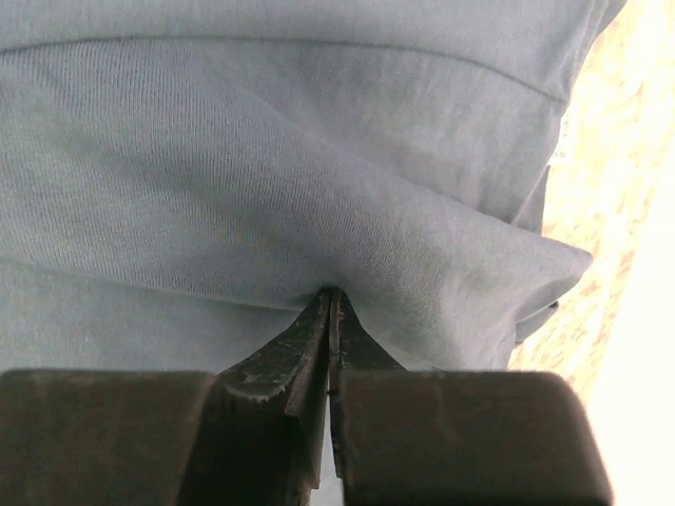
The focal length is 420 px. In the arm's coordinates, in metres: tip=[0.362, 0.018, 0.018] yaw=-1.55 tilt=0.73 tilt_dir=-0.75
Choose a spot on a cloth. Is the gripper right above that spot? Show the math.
Cloth: pixel (214, 162)
Where the gripper would land: (331, 302)
Offset right in the picture ≈ -0.039 m
Offset up in the picture ≈ 0.056 m
Picture right, in the arm's axes = (cos(yaw), sin(yaw)) = (cos(-1.55), sin(-1.55)) = (0.021, -1.000)
Picture up, in the arm's axes = (-sin(yaw), cos(yaw)) = (1.000, 0.021)
Move = offset right × picture right + offset up × picture up = -0.039 × (0.021, -1.000) + 0.056 × (1.000, 0.021) = (0.055, 0.040) m
Target = tip + move = (0.362, 0.018) + (0.055, 0.040) = (0.417, 0.058) m
Distance to move = √(0.055² + 0.040²) = 0.068 m
Lined up (within 0.02 m)? 0.068 ≥ 0.02, so no
